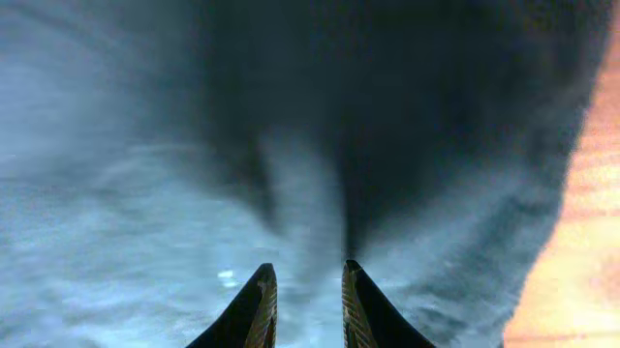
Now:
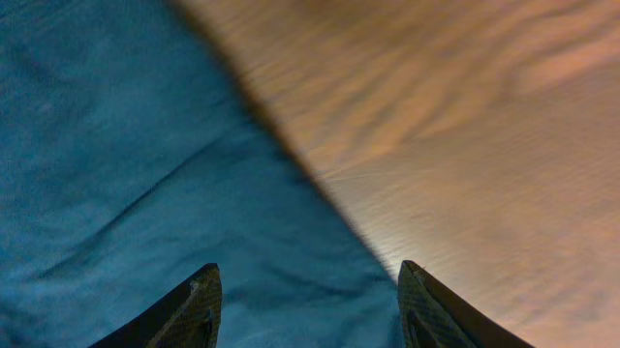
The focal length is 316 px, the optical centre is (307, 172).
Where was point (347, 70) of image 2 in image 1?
out of view
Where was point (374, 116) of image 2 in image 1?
out of view
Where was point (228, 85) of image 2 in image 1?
out of view
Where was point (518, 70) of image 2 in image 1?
out of view
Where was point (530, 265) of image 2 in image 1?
out of view
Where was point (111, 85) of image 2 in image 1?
out of view
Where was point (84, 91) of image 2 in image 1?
out of view
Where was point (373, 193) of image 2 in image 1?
out of view
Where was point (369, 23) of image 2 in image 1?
out of view
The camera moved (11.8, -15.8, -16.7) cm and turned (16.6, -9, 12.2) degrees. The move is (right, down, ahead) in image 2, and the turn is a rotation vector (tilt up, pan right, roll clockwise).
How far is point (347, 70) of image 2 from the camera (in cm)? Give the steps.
In image 1: out of view, so can't triangulate
Depth ≈ 21.2 cm
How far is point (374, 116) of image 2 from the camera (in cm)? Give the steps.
In image 1: out of view, so can't triangulate
Depth ≈ 21.7 cm
